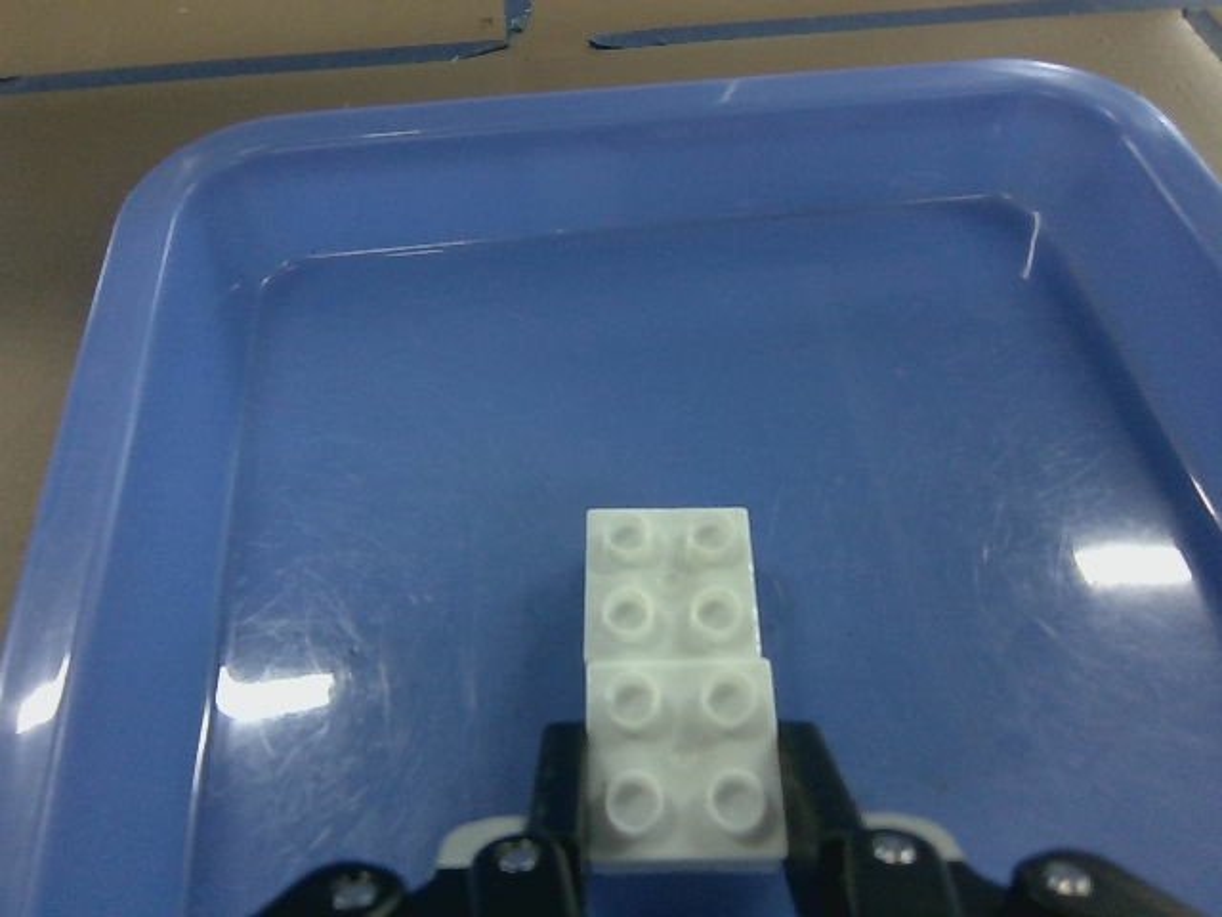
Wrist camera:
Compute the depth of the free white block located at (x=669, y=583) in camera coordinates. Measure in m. Estimated at 0.168 m.
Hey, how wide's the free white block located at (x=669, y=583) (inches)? Just about 1.2 in.
